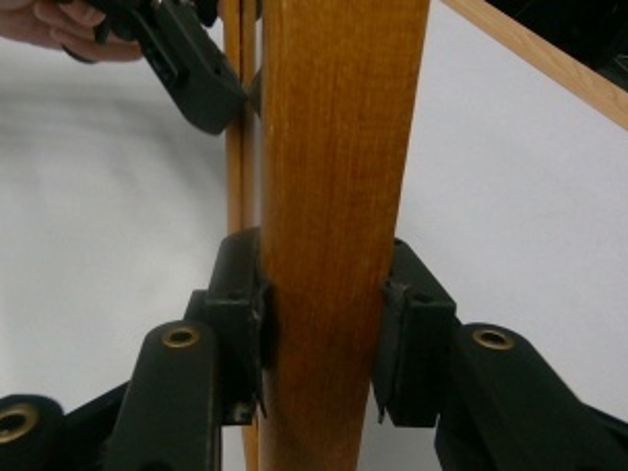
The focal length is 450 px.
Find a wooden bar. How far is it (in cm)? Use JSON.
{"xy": [341, 44], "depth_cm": 6.3}
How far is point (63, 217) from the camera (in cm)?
26.4
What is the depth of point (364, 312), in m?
0.083
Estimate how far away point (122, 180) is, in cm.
28.5
